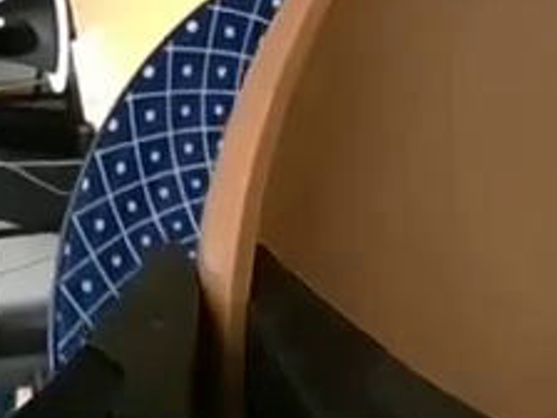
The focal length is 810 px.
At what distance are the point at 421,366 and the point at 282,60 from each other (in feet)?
0.180

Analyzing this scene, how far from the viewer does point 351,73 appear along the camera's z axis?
12.1cm

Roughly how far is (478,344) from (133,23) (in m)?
0.979

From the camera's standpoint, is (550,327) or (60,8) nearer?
(550,327)

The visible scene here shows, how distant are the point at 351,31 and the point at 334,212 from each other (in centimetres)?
2.7

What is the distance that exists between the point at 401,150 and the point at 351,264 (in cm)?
2.0

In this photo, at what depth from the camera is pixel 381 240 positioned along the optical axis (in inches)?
4.95

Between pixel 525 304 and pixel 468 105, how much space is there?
0.033 metres

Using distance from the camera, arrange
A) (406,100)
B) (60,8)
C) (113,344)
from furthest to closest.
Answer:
(60,8) > (406,100) > (113,344)

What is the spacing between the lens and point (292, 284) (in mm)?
94

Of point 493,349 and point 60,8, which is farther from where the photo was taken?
point 60,8

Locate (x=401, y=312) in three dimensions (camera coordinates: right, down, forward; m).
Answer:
(0.018, 0.015, 0.127)

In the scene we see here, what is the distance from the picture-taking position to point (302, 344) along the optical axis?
78mm

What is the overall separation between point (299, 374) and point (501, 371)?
69mm

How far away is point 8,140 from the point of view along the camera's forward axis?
157.70 inches

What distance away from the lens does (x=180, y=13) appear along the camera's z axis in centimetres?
85.7

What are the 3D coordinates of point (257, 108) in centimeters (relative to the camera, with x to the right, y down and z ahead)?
(-0.3, -1.2, 9.8)

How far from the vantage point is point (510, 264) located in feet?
0.447

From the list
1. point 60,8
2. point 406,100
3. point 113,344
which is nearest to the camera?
point 113,344

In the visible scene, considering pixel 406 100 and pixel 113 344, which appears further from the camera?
pixel 406 100

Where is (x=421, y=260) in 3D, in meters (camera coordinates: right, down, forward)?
(0.021, 0.007, 0.129)

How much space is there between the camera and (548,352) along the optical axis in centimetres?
13.8

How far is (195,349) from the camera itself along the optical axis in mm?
75
